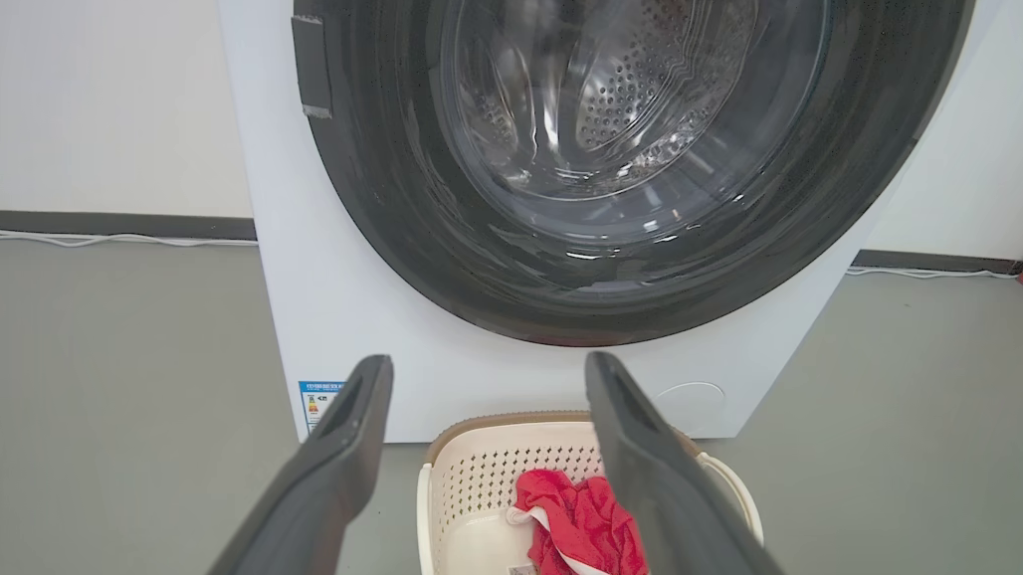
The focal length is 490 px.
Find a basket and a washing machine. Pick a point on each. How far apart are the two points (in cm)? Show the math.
Basket: at (473, 547), depth ~ 56.0 cm
Washing machine: at (579, 142), depth ~ 47.6 cm
Gap in the image plane ~ 45.6 cm
Depth gap = 56.0 - 47.6 = 8.4 cm
Straight-line distance = sqrt(gap in the image plane**2 + depth gap**2) = sqrt(45.6**2 + 8.4**2) = 46.4 cm
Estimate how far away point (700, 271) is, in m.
0.486
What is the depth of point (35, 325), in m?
0.788
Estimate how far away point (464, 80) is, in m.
0.416
